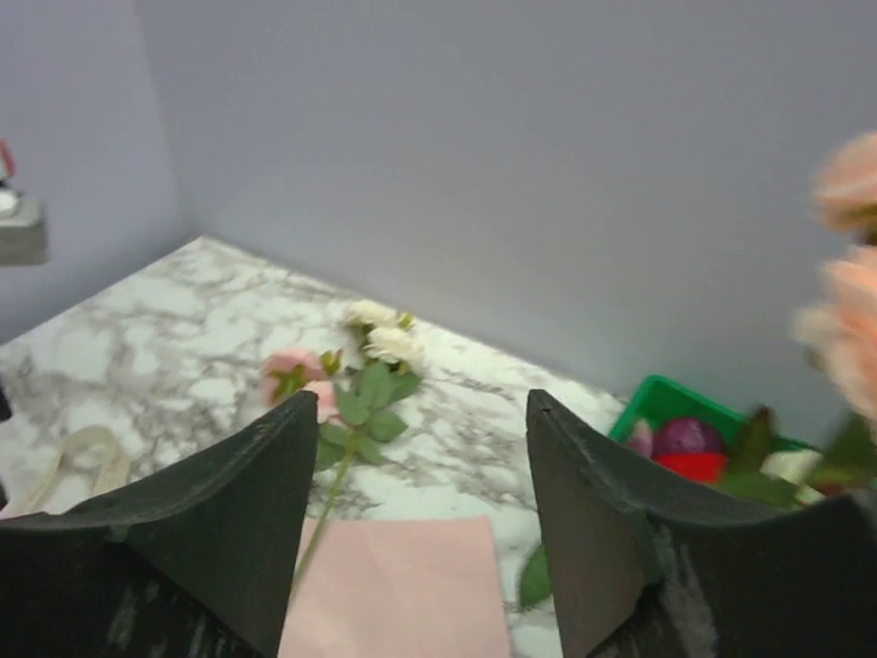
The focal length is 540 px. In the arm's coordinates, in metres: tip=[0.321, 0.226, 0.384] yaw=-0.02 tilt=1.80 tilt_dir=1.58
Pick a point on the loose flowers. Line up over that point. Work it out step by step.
Loose flowers: at (359, 398)
Spot straight below the gripper: below the image
Error right in the image: about -0.053 m
Error up in the image: about 0.320 m
Image right, in the arm's axes = (cos(yaw), sin(yaw)) = (cos(-0.02), sin(-0.02)) = (1.000, -0.020)
Image up, in the arm's axes = (-sin(yaw), cos(yaw)) = (0.020, 1.000)
Move = error right * image right + error up * image up = -0.053 * (1.000, -0.020) + 0.320 * (0.020, 1.000) = (-0.047, 0.321) m
Target = tip + move = (0.321, 0.226) + (-0.047, 0.321) = (0.274, 0.547) m
Distance to move = sqrt((-0.047)^2 + 0.321^2) = 0.324 m
Already lined up (within 0.02 m)? 0.324 >= 0.02, so no
